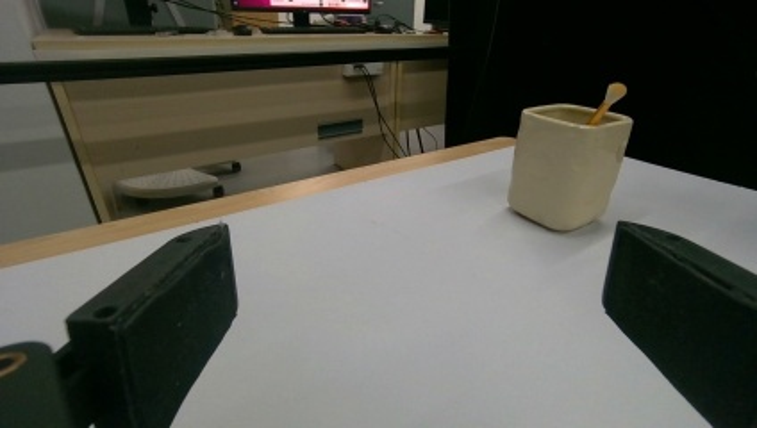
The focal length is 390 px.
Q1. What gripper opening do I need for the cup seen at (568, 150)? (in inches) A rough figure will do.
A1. 4 inches

